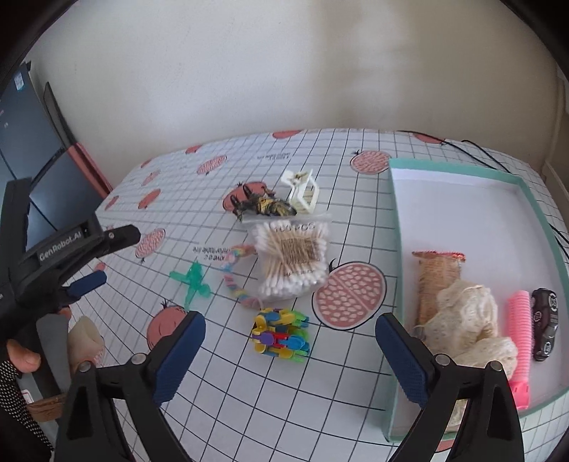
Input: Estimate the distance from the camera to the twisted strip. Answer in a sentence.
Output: I'd say 21.4 cm.
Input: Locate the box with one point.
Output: 462,213
